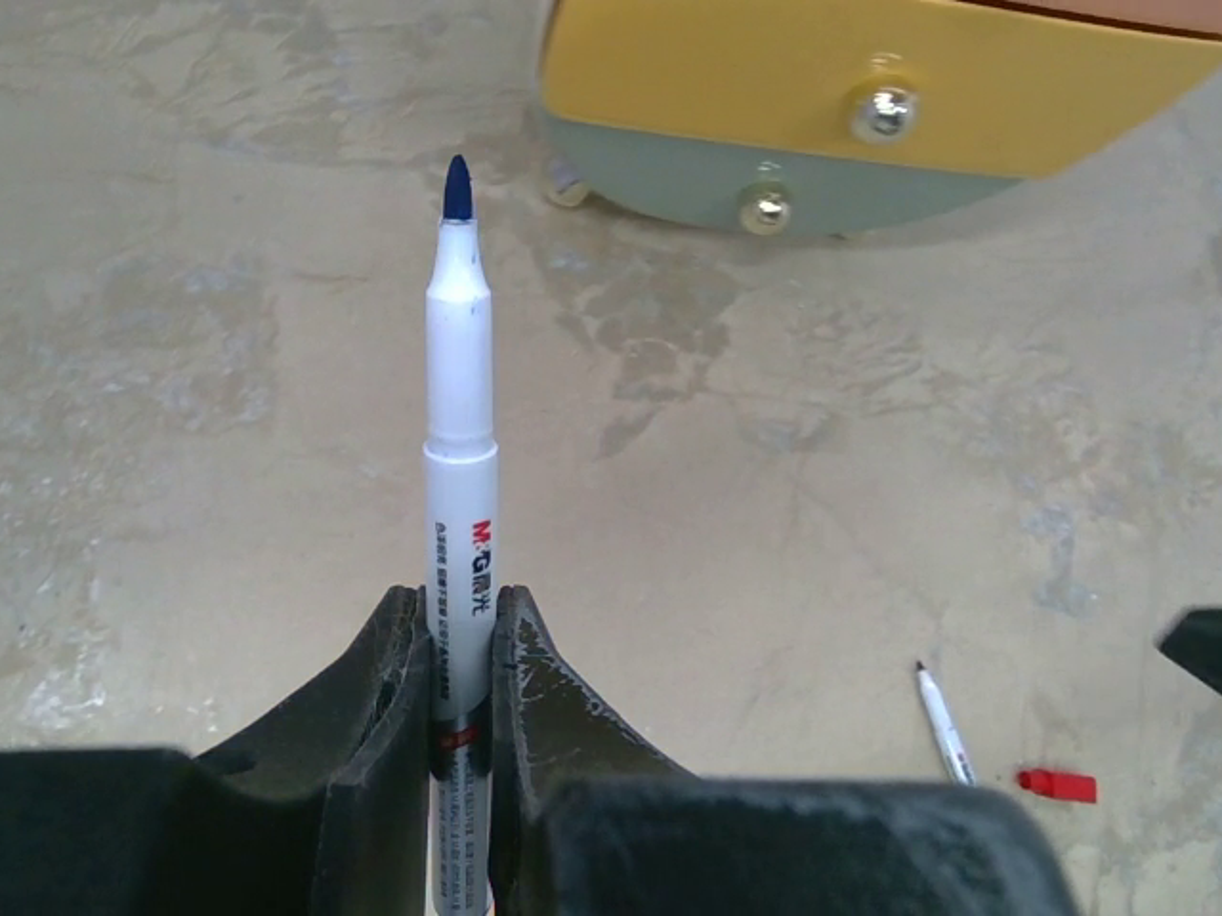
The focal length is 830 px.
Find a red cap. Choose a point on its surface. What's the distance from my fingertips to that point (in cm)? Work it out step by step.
Where the fingertips would meet: pixel (471, 599), depth ≈ 14.8 cm
Red cap: pixel (1054, 783), depth ≈ 38.1 cm
Forward = object depth - fingertip depth = 38.1 - 14.8 = 23.3 cm
Right of the fingertips ≈ 26.2 cm
Down from the fingertips ≈ 12.4 cm
Straight-line distance = sqrt(forward^2 + right^2 + down^2) = sqrt(23.3^2 + 26.2^2 + 12.4^2) = 37.2 cm
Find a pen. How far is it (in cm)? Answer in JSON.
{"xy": [457, 453], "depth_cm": 10.3}
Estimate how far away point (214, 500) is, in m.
0.345
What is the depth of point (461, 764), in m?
0.121
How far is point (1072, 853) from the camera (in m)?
0.389
